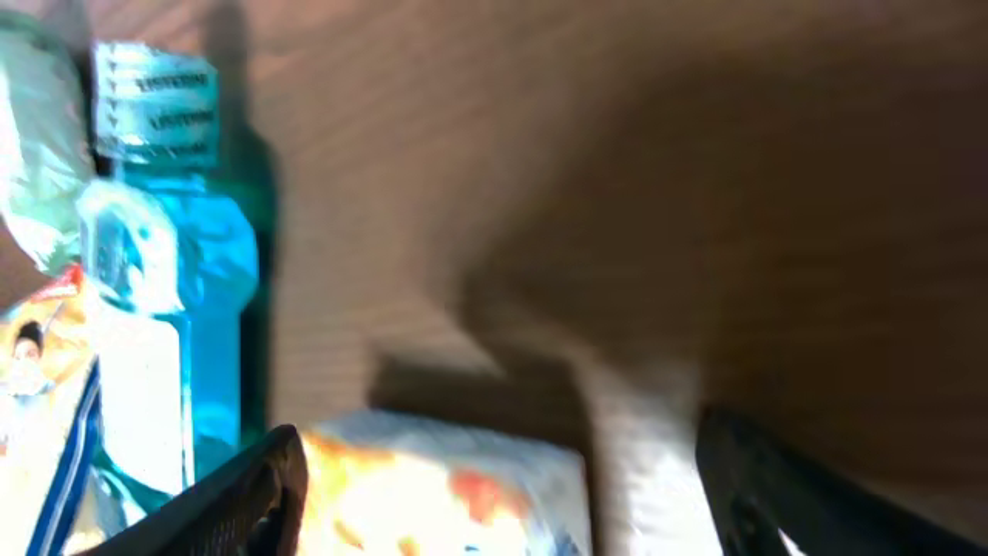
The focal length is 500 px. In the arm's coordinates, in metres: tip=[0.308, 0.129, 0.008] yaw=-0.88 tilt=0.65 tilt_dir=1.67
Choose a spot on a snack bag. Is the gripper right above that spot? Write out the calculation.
Snack bag: pixel (429, 487)
Going straight down, the gripper lands at: (517, 440)
Offset right in the picture ≈ -0.014 m
Offset up in the picture ≈ -0.009 m
Picture right, in the arm's axes = (cos(yaw), sin(yaw)) = (cos(-0.88), sin(-0.88)) = (0.637, -0.771)
Picture up, in the arm's axes = (-sin(yaw), cos(yaw)) = (0.771, 0.637)
Move = offset right * picture right + offset up * picture up = -0.014 * (0.637, -0.771) + (-0.009) * (0.771, 0.637) = (-0.016, 0.005) m
Target = tip + move = (0.308, 0.129) + (-0.016, 0.005) = (0.292, 0.134) m
Distance to move = sqrt((-0.016)^2 + 0.005^2) = 0.017 m
Lined up (within 0.02 m)? 0.017 < 0.02, so yes
